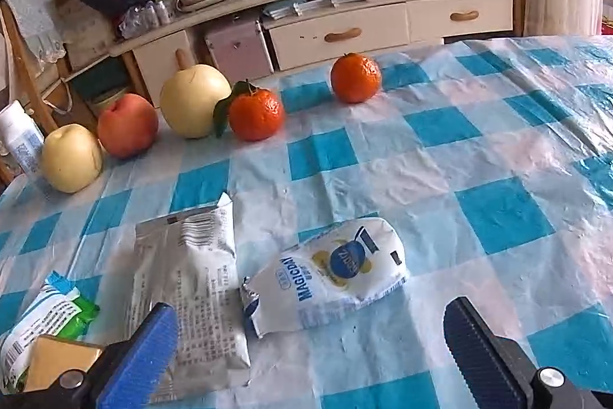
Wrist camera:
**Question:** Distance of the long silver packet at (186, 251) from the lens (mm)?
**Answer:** Approximately 212 mm.

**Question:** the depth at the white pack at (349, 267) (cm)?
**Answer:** Maybe 18.8 cm.

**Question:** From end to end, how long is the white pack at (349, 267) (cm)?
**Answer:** Best guess, 9.3 cm.

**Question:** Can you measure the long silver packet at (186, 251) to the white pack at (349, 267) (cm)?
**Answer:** It's about 10.2 cm.

